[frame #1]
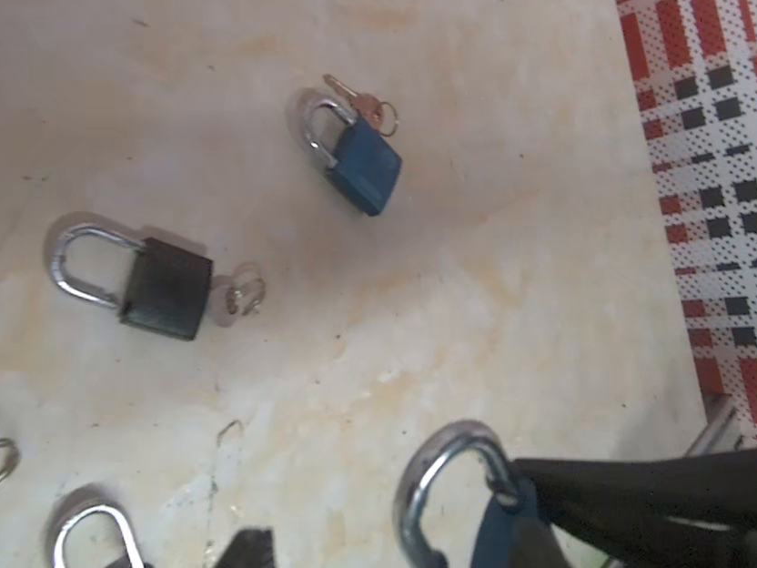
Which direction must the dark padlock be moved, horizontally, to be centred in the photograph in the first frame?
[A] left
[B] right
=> [B]
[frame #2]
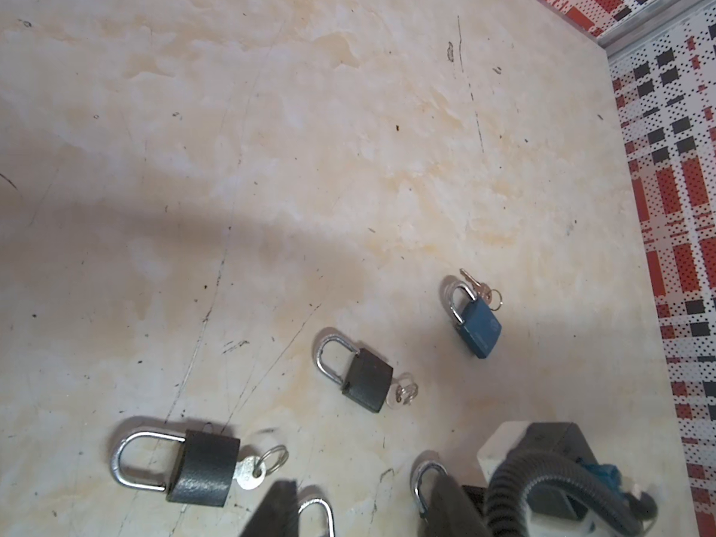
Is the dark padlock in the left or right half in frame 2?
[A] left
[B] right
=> [A]
